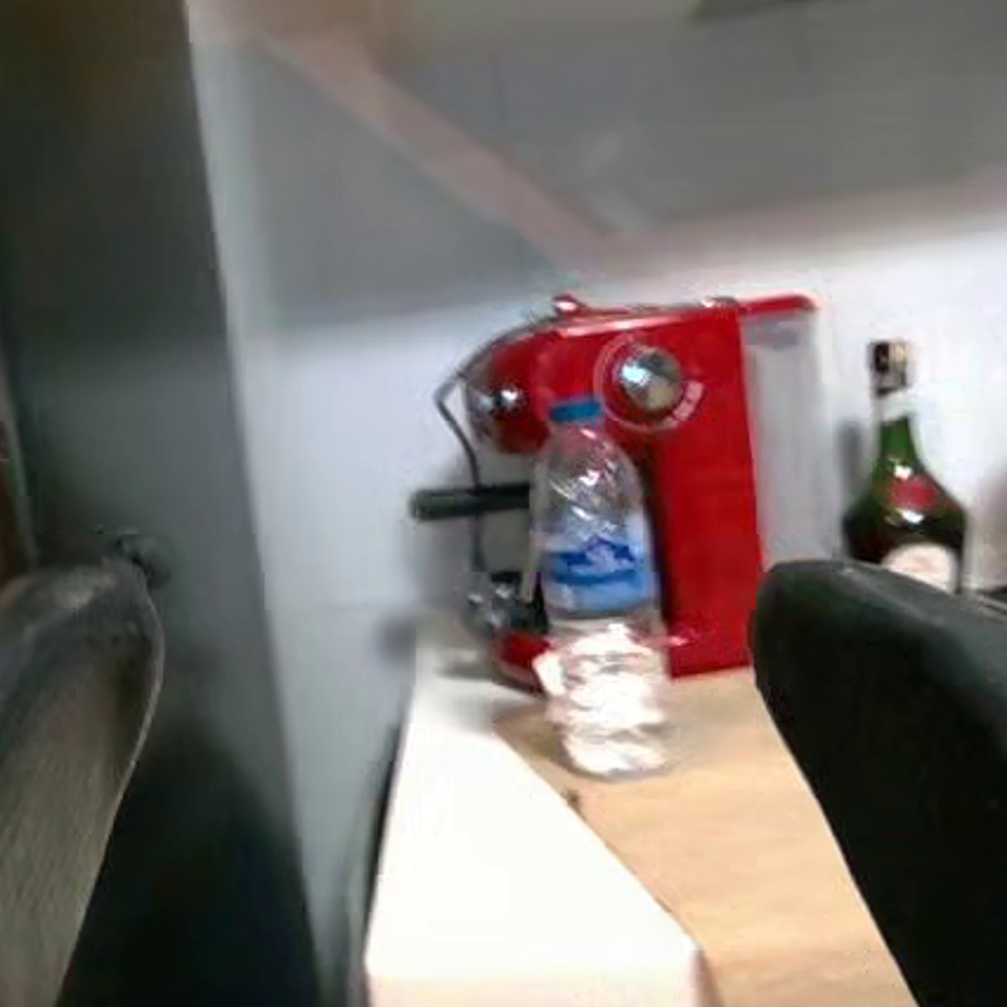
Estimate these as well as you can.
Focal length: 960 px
Is the breadth of the bottle seen at [592, 530] smaller than 8.8 centimetres? yep
What does the bottle seen at [592, 530] measure lengthwise? Use cm. approx. 20.5 centimetres
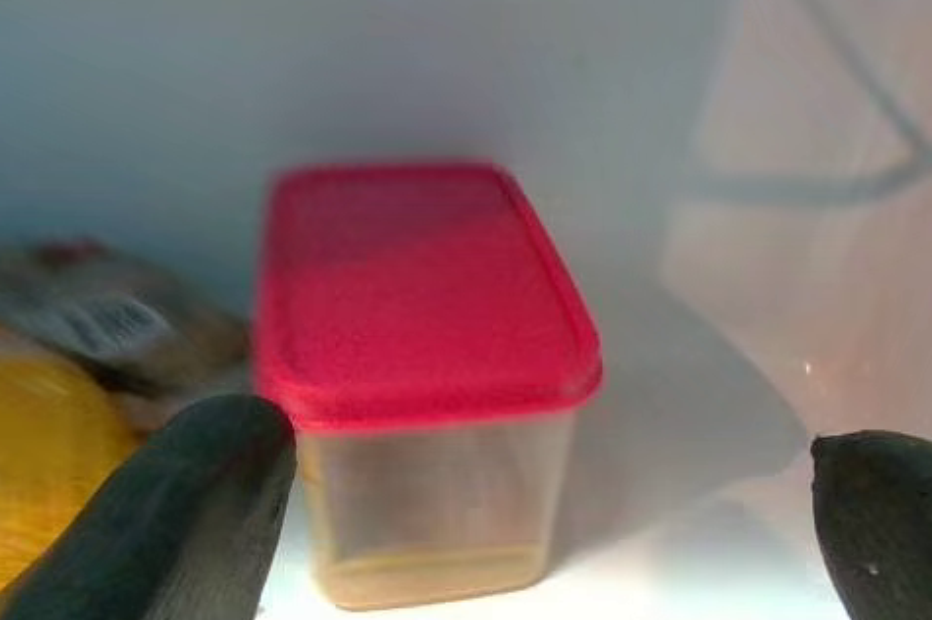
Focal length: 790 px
Is the breadth of the pink-lidded container smaller than 11 centimetres? yep
What does the pink-lidded container measure lengthwise? Use cm. approx. 10.1 centimetres
